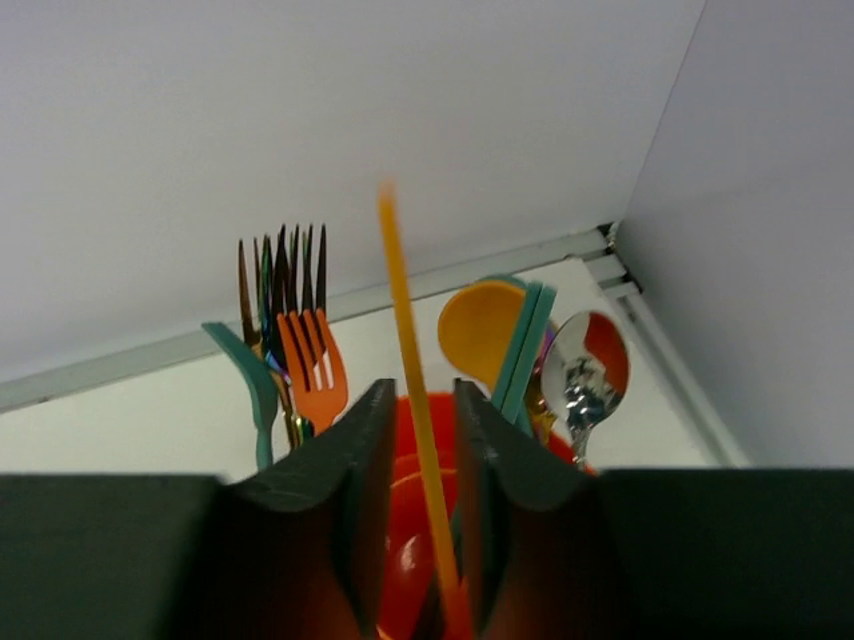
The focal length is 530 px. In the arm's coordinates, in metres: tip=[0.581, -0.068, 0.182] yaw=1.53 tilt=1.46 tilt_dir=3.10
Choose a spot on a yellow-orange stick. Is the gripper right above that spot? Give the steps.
Yellow-orange stick: pixel (387, 194)
Where the gripper would land: (432, 535)
Offset right in the image ~ -0.026 m
Offset up in the image ~ 0.186 m
Image right, in the arm's axes = (cos(yaw), sin(yaw)) = (cos(1.53), sin(1.53)) = (0.041, 0.999)
Image up, in the arm's axes = (-sin(yaw), cos(yaw)) = (-0.999, 0.041)
Move = offset right * image right + offset up * image up = -0.026 * (0.041, 0.999) + 0.186 * (-0.999, 0.041) = (-0.187, -0.018) m
New position = tip + move = (0.581, -0.068) + (-0.187, -0.018) = (0.394, -0.086) m
Distance to move = sqrt((-0.187)**2 + (-0.018)**2) = 0.188 m
Lined up (within 0.02 m)? 0.188 >= 0.02, so no
